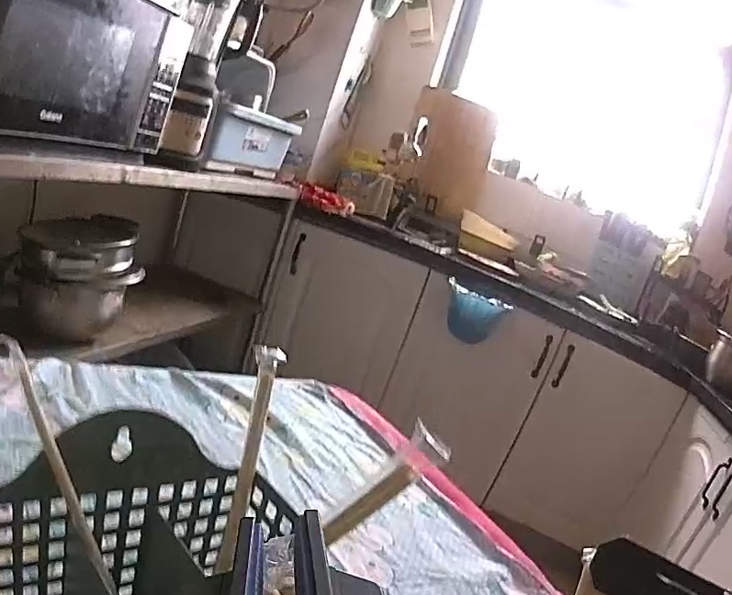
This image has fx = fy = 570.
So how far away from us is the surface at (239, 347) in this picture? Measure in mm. The depth is 1679 mm.
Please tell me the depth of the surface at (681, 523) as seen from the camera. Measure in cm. It's roughly 111.1 cm from the lens.
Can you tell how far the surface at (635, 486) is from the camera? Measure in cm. Estimated at 146.2 cm.
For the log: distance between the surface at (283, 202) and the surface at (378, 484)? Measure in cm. I get 143.6 cm.
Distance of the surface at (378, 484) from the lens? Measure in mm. The depth is 247 mm.
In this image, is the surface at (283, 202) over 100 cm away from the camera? yep
